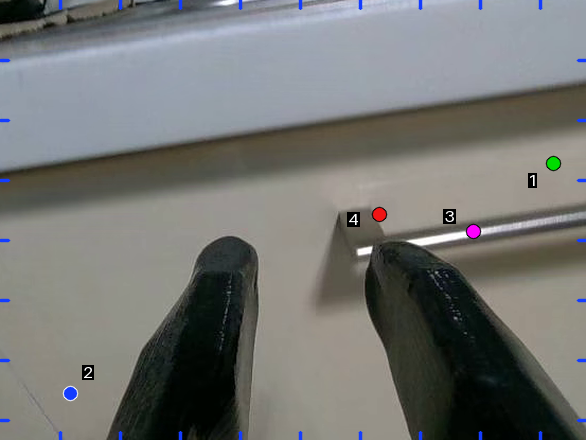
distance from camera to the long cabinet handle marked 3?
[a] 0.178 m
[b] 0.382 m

[a]

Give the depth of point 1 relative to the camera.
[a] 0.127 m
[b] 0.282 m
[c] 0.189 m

[c]

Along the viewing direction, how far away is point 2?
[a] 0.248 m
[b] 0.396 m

[a]

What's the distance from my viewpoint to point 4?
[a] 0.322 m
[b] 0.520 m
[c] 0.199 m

[c]

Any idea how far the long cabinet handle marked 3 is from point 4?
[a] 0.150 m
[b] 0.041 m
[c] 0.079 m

[b]

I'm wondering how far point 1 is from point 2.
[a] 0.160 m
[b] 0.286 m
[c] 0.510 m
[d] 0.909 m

[b]

